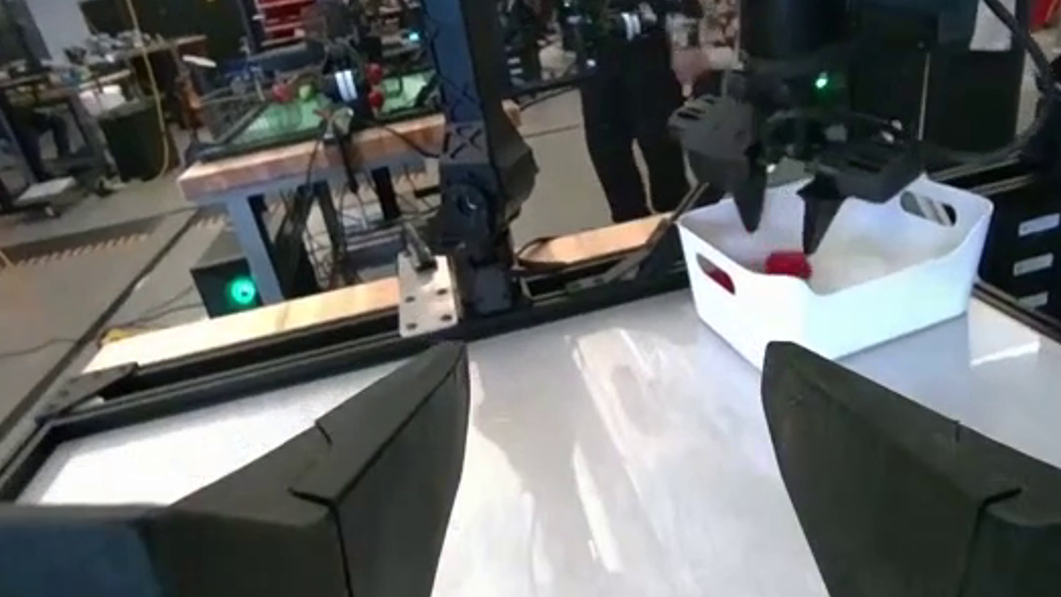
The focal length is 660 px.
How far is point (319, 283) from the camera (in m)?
2.04
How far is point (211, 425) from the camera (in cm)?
50.5
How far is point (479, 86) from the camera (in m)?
0.49
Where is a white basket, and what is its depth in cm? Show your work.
Position in the image: (869, 309)
Edges: (692, 295), (984, 236)
Size in the image = √((984 − 692)² + (295 − 236)²) = 298 px
Physical size ≈ 20.5 cm
Distance from the camera = focal length × physical size ÷ size in the image = 660 × 20.5 ÷ 298 = 45.4 cm
